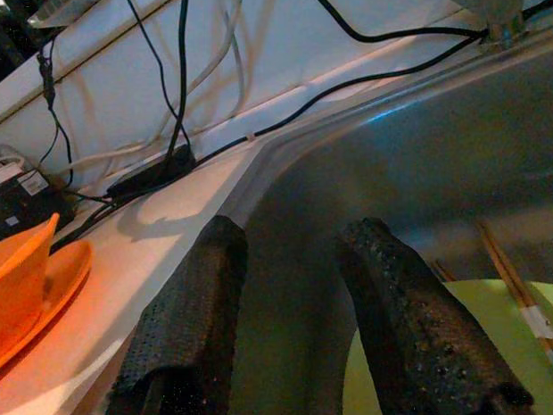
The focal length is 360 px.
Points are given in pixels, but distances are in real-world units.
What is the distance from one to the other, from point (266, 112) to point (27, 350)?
0.356m

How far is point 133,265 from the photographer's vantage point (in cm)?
30.0

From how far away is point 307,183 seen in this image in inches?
14.00

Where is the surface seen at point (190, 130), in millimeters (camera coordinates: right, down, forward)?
(-124, -111, 511)

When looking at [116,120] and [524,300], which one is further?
[116,120]

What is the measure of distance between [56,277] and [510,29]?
476 millimetres

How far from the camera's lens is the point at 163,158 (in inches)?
20.00

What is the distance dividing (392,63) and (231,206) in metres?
0.251

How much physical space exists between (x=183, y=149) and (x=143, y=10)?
7.01 inches

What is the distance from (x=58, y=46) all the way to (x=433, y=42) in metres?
0.477

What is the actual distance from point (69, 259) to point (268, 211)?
0.698ft

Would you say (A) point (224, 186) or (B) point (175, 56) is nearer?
(A) point (224, 186)

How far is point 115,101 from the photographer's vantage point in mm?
515

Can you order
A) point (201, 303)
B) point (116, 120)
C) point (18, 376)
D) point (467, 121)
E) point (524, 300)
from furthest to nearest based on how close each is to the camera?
point (116, 120)
point (467, 121)
point (524, 300)
point (18, 376)
point (201, 303)

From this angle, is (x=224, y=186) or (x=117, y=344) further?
(x=224, y=186)

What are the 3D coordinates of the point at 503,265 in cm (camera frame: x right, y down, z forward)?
(20.5, 5.2, 32.0)

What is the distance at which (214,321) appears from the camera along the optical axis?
6.4 cm

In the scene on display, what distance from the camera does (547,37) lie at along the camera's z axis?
295mm

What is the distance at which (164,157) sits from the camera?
0.507 metres

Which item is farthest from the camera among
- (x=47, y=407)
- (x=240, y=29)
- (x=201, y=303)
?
(x=240, y=29)

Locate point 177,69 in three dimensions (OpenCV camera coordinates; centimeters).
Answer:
(-13.0, -18.0, 45.9)

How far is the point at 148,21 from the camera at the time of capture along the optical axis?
1.433ft

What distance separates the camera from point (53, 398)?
0.185 m
